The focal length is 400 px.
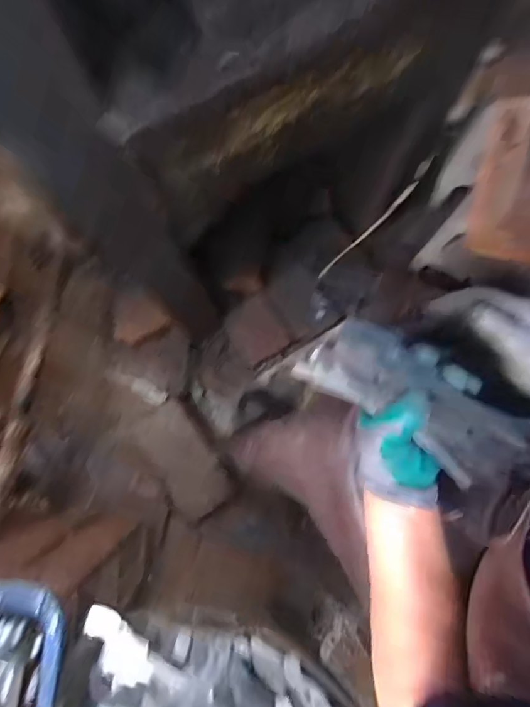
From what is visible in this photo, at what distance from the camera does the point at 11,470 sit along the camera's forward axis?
2.370 feet

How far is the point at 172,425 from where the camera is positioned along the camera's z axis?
86.0cm

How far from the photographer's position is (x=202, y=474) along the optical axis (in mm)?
857

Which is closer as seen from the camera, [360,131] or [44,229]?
[360,131]

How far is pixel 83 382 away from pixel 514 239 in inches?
31.19

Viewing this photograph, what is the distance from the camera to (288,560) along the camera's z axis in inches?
32.25

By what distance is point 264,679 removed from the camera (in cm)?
49.0

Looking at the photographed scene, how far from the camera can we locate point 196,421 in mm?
871

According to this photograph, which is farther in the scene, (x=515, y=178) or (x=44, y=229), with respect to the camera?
(x=44, y=229)

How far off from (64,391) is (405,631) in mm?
727

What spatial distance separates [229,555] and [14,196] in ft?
2.635

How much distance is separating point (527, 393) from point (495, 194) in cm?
27.0

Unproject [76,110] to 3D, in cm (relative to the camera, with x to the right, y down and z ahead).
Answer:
(-29.5, -38.1, 60.4)

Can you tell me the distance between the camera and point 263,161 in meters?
0.471

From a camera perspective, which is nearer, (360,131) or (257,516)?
(360,131)

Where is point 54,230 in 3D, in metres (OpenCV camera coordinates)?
(-0.419, -0.245, 0.779)

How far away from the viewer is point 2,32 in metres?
0.522

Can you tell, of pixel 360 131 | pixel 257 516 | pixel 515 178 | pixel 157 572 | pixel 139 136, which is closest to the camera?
pixel 139 136

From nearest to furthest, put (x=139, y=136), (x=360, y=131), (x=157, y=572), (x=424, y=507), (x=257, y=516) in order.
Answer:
1. (x=139, y=136)
2. (x=424, y=507)
3. (x=360, y=131)
4. (x=157, y=572)
5. (x=257, y=516)

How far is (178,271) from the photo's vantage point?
779 mm

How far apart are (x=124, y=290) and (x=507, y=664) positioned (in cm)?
77.4

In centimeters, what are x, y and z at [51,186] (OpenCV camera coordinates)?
(-39.7, -31.0, 72.1)

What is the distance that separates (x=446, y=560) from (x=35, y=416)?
753 millimetres
